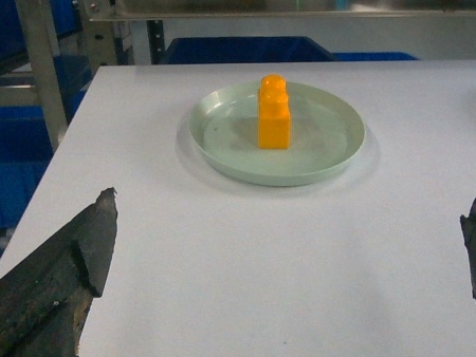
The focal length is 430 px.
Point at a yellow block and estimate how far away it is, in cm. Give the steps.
Position in the image: (272, 113)
Opposite edges: (273, 74), (273, 149)
Apparent size = 149 − 74 = 75 px
Physical size ≈ 7.4 cm
Distance from the camera = focal length × physical size / apparent size = 430 × 7.4 / 75 = 42.4 cm
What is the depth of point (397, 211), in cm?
36.6
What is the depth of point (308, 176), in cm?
38.1
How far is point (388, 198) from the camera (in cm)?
38.0
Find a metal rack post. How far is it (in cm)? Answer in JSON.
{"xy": [23, 8], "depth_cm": 63.4}
